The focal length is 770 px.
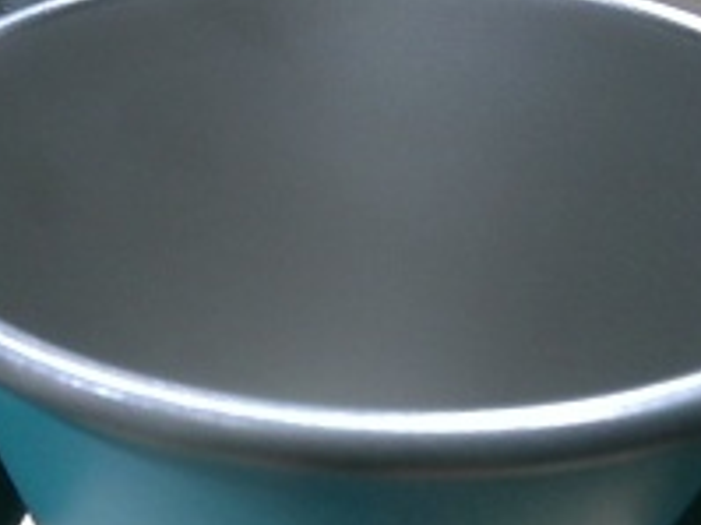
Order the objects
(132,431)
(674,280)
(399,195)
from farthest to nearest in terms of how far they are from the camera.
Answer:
(399,195), (674,280), (132,431)

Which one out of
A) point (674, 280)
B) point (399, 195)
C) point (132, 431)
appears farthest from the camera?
point (399, 195)

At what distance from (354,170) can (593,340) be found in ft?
0.126

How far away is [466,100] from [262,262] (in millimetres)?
36

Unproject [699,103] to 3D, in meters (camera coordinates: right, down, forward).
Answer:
(0.034, -0.015, 0.081)

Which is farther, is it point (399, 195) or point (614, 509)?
point (399, 195)

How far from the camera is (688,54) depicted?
8.2 cm

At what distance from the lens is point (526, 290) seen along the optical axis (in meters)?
0.099

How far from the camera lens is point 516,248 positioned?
0.100 m

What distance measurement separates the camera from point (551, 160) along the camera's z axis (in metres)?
0.095

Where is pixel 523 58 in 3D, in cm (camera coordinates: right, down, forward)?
(2.0, -2.4, 9.5)

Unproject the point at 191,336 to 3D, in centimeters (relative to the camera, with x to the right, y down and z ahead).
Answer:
(-2.3, 1.1, 10.8)

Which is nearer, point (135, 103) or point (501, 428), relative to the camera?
point (501, 428)

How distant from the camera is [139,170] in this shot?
94 mm

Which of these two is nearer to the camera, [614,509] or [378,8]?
[614,509]

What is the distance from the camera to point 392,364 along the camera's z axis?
0.119 meters

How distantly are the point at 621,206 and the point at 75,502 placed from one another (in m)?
0.066

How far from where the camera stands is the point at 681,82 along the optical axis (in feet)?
0.270

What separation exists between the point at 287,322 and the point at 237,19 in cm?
4.5

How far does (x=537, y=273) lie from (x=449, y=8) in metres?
0.034

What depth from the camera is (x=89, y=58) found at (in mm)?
86

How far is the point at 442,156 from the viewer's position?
102 mm

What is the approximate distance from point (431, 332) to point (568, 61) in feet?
0.135
